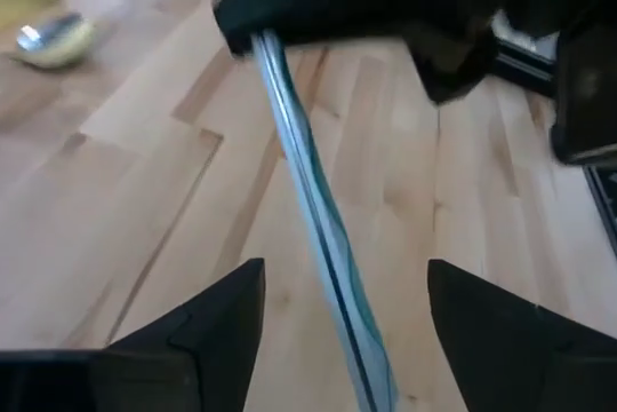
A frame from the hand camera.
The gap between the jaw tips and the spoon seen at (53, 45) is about 11.2 inches.
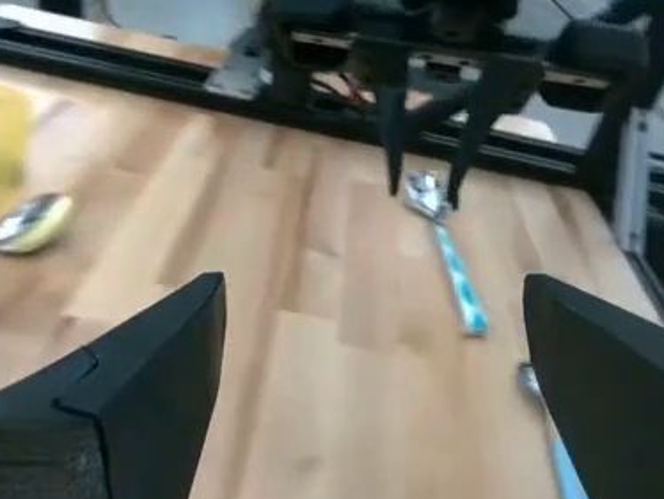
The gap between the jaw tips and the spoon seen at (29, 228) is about 14.1 inches.
